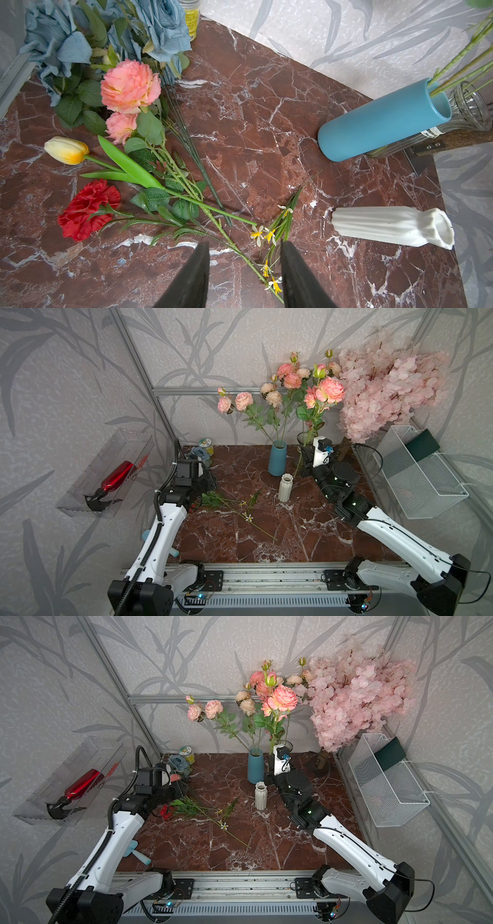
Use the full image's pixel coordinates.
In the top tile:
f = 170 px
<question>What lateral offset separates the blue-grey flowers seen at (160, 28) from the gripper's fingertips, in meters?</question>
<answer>Something like 0.107 m left.</answer>
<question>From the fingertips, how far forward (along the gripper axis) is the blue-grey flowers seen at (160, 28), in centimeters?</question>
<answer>19.6 cm or so.</answer>
